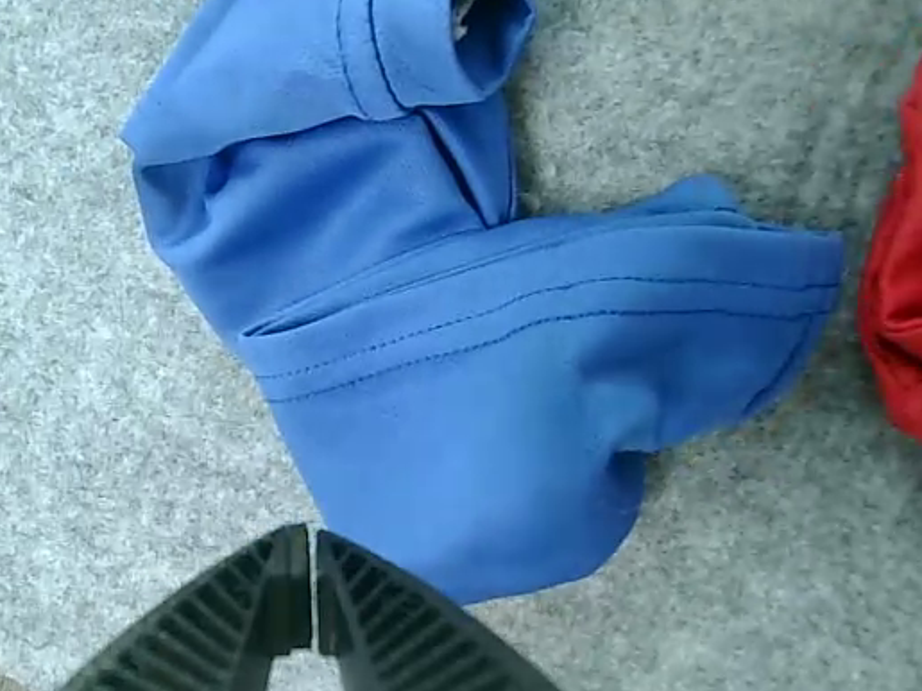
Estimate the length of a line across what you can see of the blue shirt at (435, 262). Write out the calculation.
Real size ≈ 16.7 cm
Opposite edges: (173, 52), (666, 447)
Size in the image = sqrt((666 - 173)^2 + (447 - 52)^2) = 632 px
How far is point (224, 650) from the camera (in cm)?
9.9
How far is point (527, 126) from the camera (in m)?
0.217
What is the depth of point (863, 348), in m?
0.200
